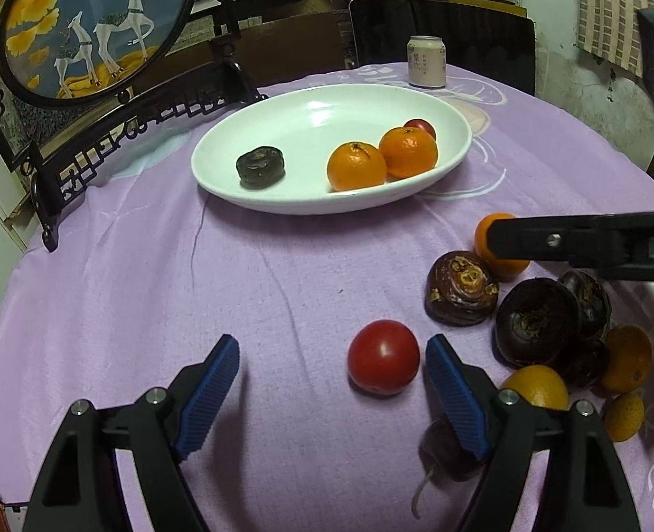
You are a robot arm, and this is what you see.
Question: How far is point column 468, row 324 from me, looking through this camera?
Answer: I'd estimate 131 mm.

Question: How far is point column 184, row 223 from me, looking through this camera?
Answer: I'd estimate 220 mm.

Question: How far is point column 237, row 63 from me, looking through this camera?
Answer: I'd estimate 357 mm.

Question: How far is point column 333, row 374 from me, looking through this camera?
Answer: I'd estimate 129 mm.

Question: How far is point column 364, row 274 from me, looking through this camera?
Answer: I'd estimate 165 mm.

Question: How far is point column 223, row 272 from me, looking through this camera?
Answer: I'd estimate 179 mm.

